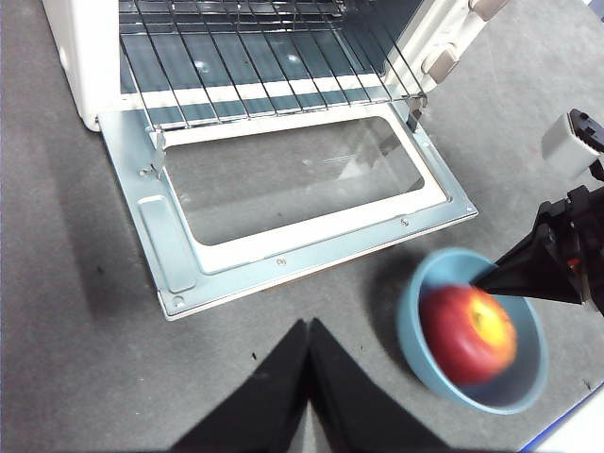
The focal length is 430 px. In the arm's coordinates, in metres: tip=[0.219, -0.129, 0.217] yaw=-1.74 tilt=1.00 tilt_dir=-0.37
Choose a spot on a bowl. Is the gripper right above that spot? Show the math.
Bowl: pixel (423, 357)
Spot straight below the gripper: (217, 442)
Error right in the picture ≈ 0.130 m
Error up in the picture ≈ 0.052 m
Picture right, in the arm's axes = (cos(yaw), sin(yaw)) = (cos(-1.74), sin(-1.74)) = (-0.168, -0.986)
Picture up, in the arm's axes = (-sin(yaw), cos(yaw)) = (0.986, -0.168)
Move = error right × picture right + error up × picture up = 0.130 × (-0.168, -0.986) + 0.052 × (0.986, -0.168) = (0.029, -0.137) m
New position = tip + move = (0.219, -0.129) + (0.029, -0.137) = (0.248, -0.266) m
Length of the move = √(0.029² + (-0.137)²) = 0.140 m
Lined up (within 0.02 m)? 0.140 ≥ 0.02, so no
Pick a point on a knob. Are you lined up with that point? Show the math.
Knob: pixel (442, 63)
Spot straight below the gripper: (217, 442)
Error right in the picture ≈ 0.170 m
Error up in the picture ≈ 0.336 m
Picture right, in the arm's axes = (cos(yaw), sin(yaw)) = (cos(-1.74), sin(-1.74)) = (-0.168, -0.986)
Picture up, in the arm's axes = (-sin(yaw), cos(yaw)) = (0.986, -0.168)
Move = error right × picture right + error up × picture up = 0.170 × (-0.168, -0.986) + 0.336 × (0.986, -0.168) = (0.303, -0.224) m
New position = tip + move = (0.219, -0.129) + (0.303, -0.224) = (0.522, -0.353) m
Length of the move = √(0.303² + (-0.224)²) = 0.377 m
Lined up (within 0.02 m)? 0.377 ≥ 0.02, so no
